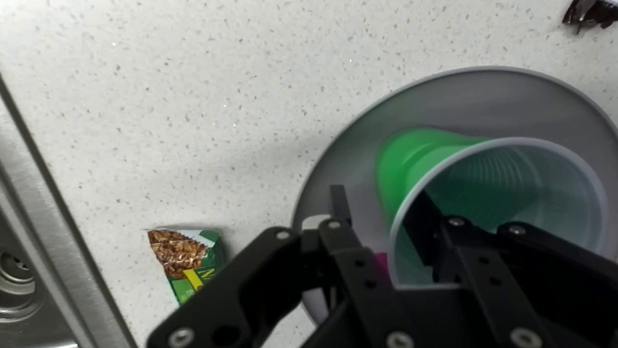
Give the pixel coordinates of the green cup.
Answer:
[498,193]

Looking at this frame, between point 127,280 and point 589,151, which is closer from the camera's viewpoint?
point 589,151

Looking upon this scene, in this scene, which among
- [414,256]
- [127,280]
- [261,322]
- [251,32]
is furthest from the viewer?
[127,280]

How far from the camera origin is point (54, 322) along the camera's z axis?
0.42m

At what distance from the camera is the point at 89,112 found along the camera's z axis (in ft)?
0.79

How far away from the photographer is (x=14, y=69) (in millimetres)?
228

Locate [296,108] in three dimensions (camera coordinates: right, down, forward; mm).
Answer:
(-11, -45, 245)

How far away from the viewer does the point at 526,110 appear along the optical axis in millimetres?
249

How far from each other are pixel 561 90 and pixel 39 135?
1.191ft

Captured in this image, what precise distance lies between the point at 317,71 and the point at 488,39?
0.377 feet

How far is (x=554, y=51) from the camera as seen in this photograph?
239mm

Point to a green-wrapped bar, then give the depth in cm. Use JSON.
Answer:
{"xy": [188, 264], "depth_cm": 26.4}

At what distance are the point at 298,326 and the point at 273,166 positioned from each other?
0.15 meters

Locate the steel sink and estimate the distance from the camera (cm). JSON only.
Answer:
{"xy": [44, 217], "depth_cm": 26.6}

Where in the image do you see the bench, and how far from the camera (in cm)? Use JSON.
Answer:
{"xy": [169, 120], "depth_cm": 24.4}

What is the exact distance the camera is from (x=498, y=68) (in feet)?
0.79

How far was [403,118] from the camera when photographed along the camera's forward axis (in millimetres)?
248

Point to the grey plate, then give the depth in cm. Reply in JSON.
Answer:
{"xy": [482, 102], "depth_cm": 24.6}

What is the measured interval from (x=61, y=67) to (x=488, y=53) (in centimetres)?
28.1

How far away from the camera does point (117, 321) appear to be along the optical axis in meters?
0.30

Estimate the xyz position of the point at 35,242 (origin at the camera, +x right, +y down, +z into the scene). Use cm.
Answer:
(-21.5, 5.3, 27.5)

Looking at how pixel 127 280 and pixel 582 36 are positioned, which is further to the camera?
pixel 127 280
